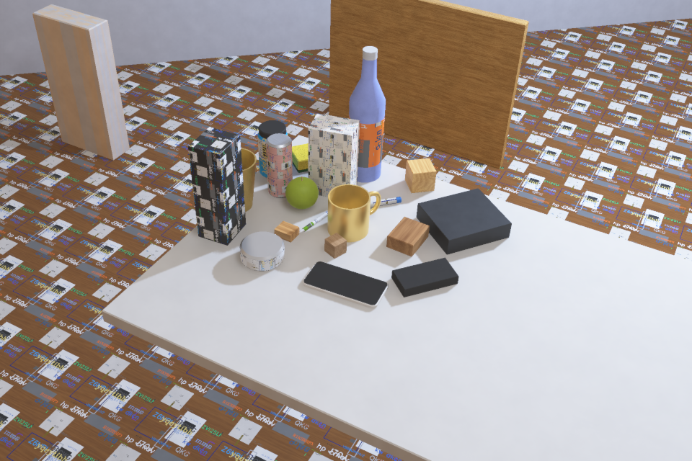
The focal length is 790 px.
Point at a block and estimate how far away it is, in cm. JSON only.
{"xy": [407, 236], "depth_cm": 155.8}
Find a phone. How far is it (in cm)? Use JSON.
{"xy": [346, 284], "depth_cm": 147.7}
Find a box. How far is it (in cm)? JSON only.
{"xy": [218, 185], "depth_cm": 147.9}
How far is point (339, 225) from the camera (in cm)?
156.3
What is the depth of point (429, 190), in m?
1.726
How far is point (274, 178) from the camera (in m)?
1.660
